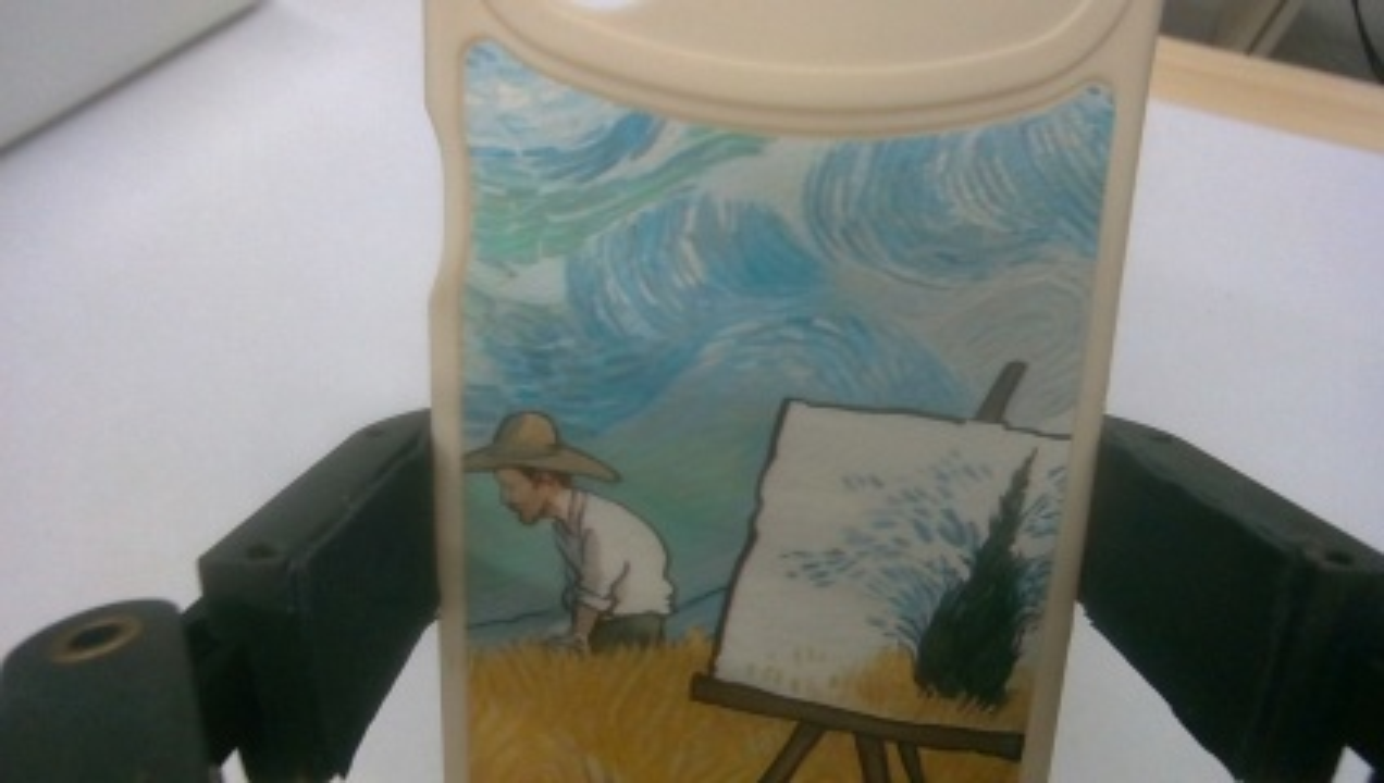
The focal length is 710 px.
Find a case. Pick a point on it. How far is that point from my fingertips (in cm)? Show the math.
Where the fingertips would meet: at (747, 432), depth ≈ 11.2 cm
Case: at (768, 393), depth ≈ 7.1 cm
Ahead = object depth − fingertip depth = 7.1 − 11.2 = -4.1 cm
Right of the fingertips ≈ -0.1 cm
Down from the fingertips ≈ -0.6 cm
Distance = √(ahead² + right² + down²) = √((-4.1)² + (-0.1)² + (-0.6)²) = 4.1 cm
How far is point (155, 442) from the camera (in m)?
0.217
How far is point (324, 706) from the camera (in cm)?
6.1
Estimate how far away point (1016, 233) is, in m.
0.069
